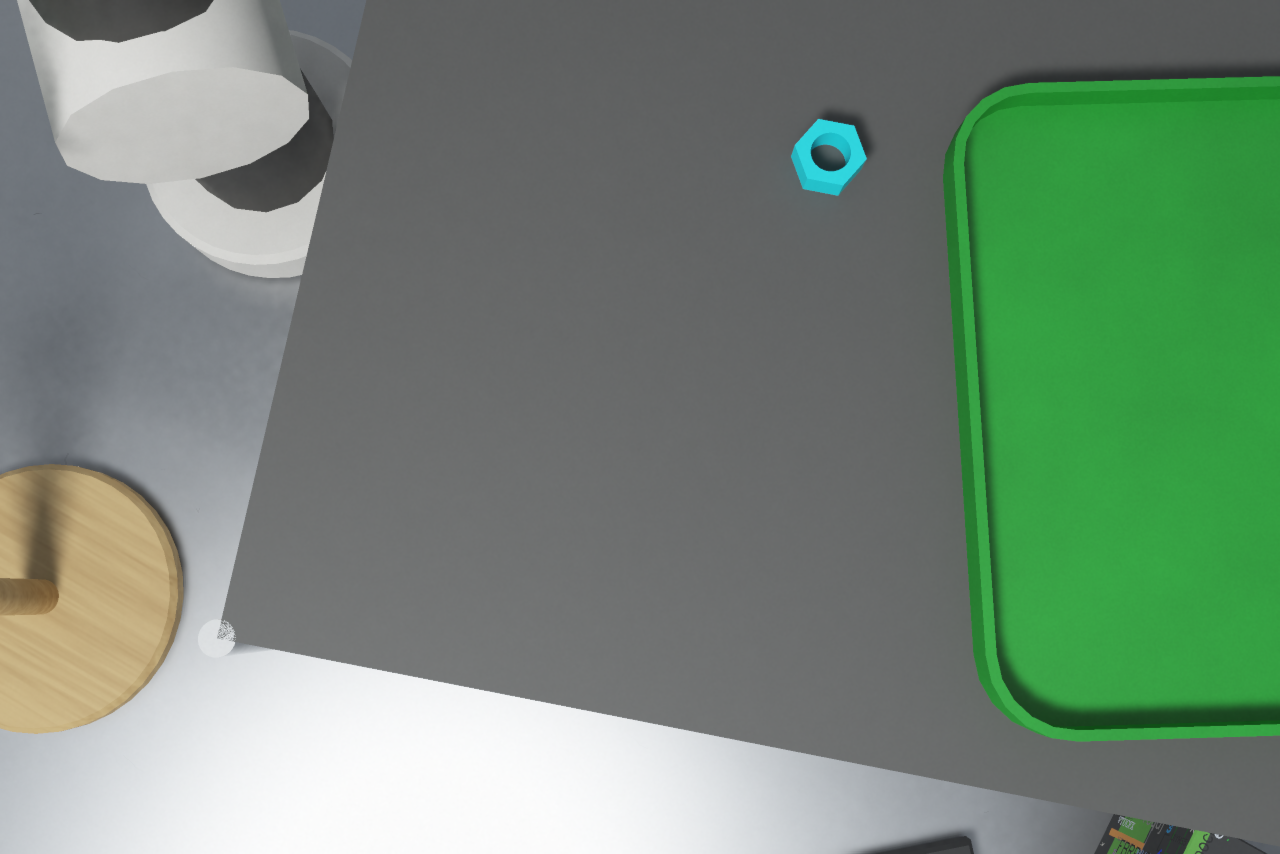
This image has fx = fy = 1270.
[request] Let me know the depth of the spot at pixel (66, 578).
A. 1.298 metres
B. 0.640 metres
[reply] B
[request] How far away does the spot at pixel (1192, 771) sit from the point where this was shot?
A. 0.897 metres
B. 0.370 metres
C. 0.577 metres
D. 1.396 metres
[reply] B
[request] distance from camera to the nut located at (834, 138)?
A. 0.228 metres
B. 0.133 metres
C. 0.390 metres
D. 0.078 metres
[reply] C
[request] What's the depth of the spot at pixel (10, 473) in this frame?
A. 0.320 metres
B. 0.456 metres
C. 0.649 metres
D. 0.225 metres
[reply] C
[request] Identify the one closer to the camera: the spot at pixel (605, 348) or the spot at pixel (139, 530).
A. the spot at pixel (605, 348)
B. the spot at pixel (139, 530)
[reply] A
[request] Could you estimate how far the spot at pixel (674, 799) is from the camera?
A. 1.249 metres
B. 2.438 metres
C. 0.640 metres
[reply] C
